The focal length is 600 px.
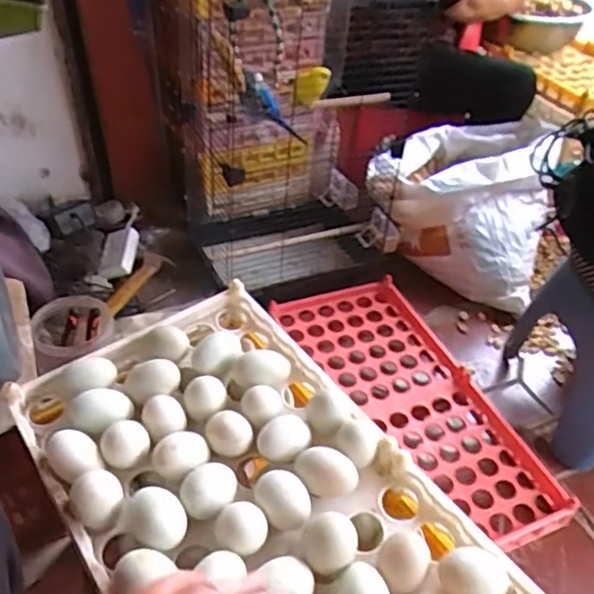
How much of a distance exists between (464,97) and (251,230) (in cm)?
66.0

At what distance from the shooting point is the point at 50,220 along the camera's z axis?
130.4 centimetres

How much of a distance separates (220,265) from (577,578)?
2.711ft

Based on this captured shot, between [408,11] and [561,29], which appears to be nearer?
[408,11]

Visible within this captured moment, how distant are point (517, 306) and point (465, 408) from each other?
34.6 cm

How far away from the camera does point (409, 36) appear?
100.9cm

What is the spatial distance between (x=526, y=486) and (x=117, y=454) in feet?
2.39

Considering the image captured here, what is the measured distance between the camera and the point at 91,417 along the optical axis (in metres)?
0.61

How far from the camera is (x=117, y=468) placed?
1.883ft

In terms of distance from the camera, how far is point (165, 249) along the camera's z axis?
1.35m

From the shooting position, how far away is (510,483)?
3.305 feet

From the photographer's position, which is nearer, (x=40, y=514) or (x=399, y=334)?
(x=40, y=514)

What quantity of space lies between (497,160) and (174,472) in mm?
1001

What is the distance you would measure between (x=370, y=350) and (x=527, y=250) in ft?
1.54

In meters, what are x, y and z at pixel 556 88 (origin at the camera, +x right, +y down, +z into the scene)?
(0.628, -0.506, 1.449)

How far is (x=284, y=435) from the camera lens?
0.59 m

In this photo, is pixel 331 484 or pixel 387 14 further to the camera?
pixel 387 14

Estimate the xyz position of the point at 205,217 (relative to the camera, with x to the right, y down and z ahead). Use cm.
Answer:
(-20.9, -18.1, 136.6)

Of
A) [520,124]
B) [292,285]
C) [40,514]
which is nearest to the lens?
[40,514]

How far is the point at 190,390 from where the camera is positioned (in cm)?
62.3

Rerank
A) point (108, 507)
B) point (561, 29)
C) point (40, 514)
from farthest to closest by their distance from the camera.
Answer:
point (561, 29)
point (40, 514)
point (108, 507)

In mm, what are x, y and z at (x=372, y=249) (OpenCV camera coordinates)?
(165, -103, 1307)

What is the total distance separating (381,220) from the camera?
1.29m
